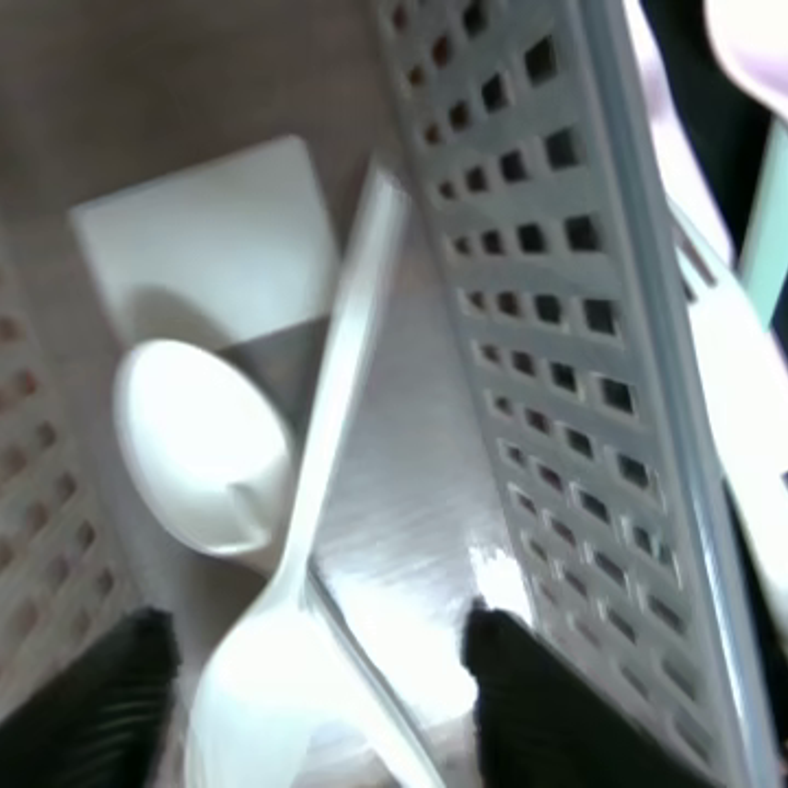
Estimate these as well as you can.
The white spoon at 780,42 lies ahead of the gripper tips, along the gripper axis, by 10.6 centimetres.
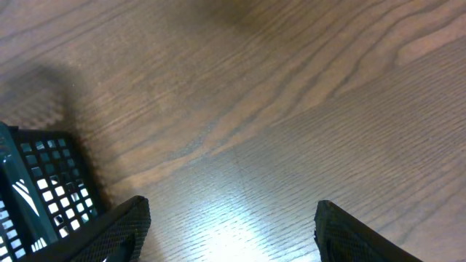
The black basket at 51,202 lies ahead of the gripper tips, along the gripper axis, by 9.2 centimetres.
